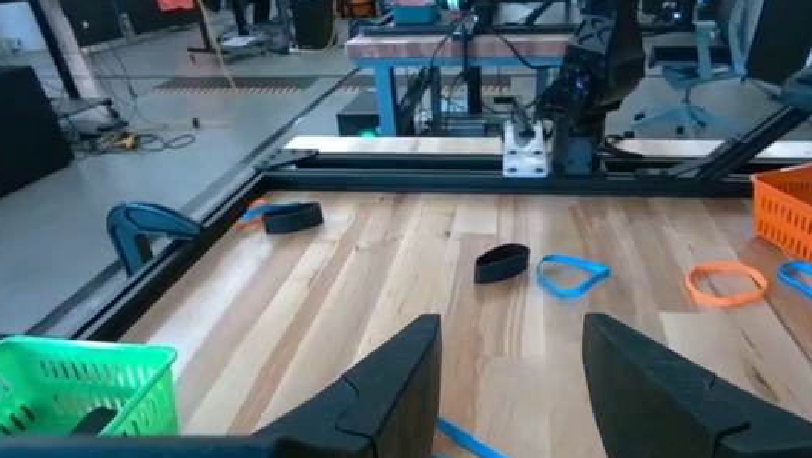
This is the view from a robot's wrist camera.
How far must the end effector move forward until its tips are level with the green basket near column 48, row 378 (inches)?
6.0
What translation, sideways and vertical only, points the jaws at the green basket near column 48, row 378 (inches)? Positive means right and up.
-10.4, -4.6
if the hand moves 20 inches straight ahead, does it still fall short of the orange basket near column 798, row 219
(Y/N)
N
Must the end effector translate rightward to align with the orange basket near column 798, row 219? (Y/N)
Y
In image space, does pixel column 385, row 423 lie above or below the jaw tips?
below
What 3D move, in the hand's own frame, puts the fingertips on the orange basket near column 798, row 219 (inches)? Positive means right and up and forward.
10.5, -2.4, 12.1
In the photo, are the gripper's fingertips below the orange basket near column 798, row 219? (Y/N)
Y
